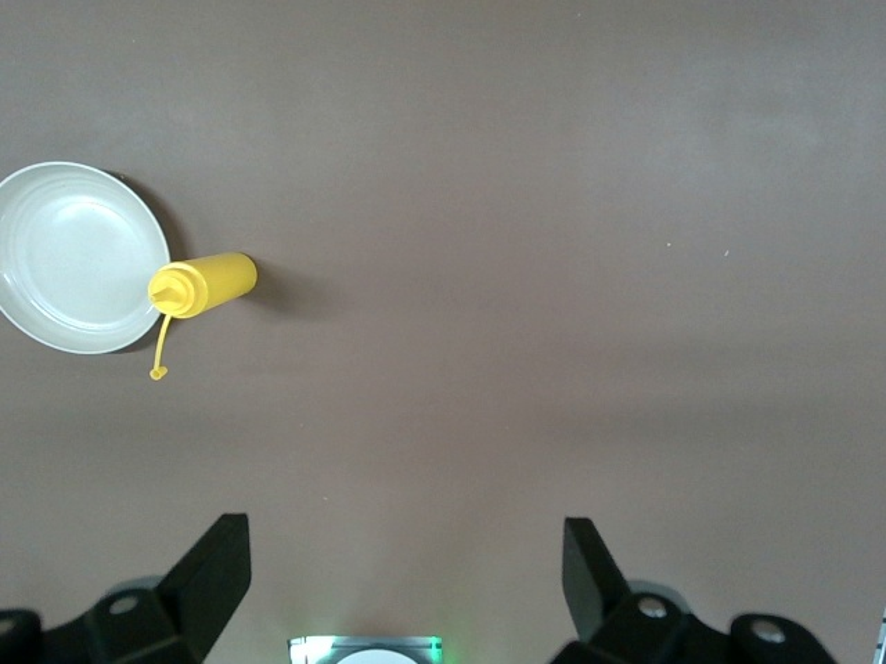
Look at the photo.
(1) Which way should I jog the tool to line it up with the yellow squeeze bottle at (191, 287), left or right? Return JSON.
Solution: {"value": "left"}
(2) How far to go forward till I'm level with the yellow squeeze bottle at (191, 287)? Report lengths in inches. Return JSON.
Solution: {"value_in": 11.0}
